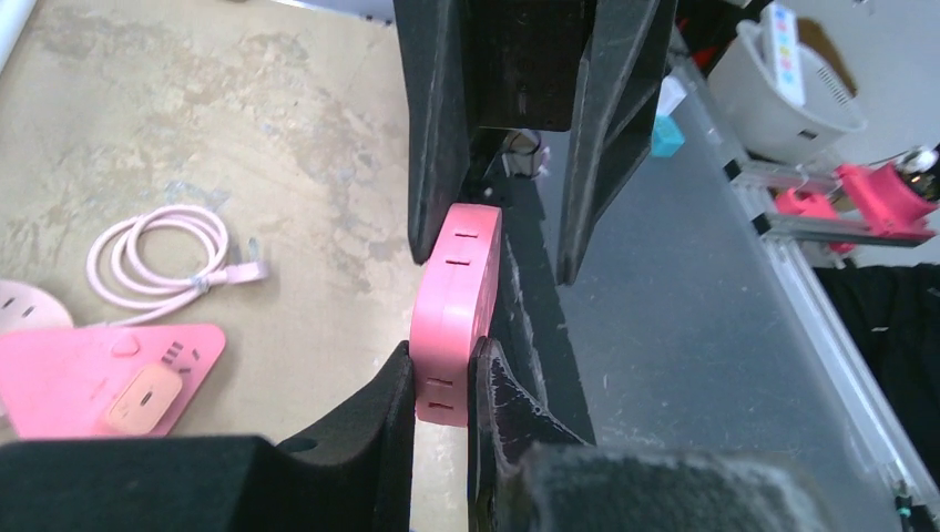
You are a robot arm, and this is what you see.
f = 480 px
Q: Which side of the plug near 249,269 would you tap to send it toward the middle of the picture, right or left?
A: Left
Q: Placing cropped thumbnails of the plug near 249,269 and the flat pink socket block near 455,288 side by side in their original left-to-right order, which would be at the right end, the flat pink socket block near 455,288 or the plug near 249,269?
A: The flat pink socket block
